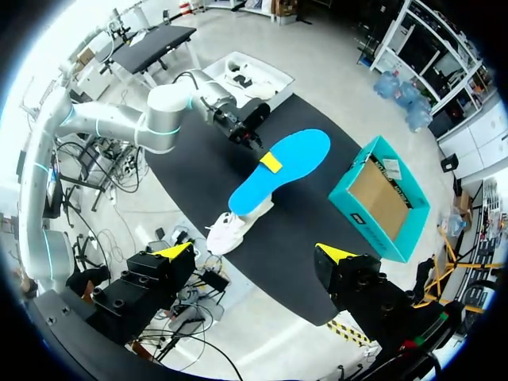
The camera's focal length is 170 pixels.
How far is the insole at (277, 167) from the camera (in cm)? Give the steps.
True size: about 25.4 cm
Edge pixels: (228, 200), (327, 135)
Size in pixels = sqrt((327 - 228)^2 + (200 - 135)^2) = 118 px
Depth = focal length * true size / size in pixels = 170 * 25.4 / 118 = 36.6 cm
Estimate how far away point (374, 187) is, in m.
0.58
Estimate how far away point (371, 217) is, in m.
0.41
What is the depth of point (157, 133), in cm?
33.2
